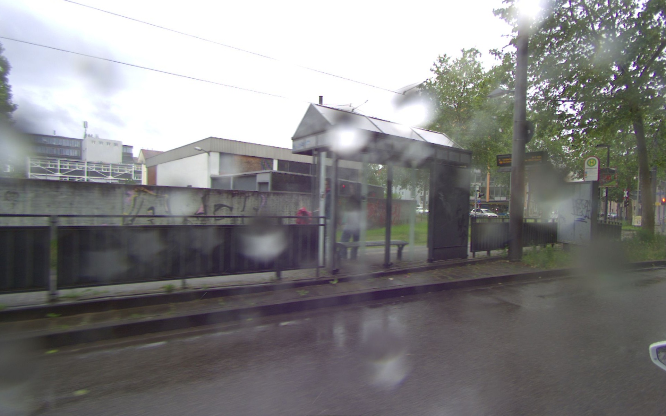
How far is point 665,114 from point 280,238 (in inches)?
732

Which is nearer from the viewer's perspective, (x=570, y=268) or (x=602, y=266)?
(x=570, y=268)

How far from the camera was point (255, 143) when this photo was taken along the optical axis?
2205 cm

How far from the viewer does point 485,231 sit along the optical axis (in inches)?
361

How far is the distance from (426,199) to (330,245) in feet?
8.98

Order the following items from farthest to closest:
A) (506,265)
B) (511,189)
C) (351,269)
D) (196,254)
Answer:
(511,189) → (506,265) → (351,269) → (196,254)

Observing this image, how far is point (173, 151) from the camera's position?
2478 cm

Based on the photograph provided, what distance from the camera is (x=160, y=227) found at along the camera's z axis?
12.7 meters

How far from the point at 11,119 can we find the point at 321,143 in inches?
895

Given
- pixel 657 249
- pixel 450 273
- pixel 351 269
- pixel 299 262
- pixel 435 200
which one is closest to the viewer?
pixel 299 262

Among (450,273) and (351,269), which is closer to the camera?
(351,269)

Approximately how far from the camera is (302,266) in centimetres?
574

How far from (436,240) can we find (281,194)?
9.32 meters

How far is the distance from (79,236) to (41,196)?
1.57 m

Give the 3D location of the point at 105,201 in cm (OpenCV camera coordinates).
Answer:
(-793, -30, 1178)

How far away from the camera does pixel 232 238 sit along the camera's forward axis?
519cm

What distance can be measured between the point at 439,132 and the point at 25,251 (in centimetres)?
863

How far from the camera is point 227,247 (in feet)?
16.7

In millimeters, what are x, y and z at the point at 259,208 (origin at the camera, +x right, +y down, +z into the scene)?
(-3351, -94, 14988)

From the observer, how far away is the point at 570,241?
10.5 m

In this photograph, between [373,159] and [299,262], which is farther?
[373,159]

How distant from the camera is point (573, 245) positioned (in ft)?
31.1

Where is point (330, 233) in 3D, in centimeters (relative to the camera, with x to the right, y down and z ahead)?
(-10, 40, 604)
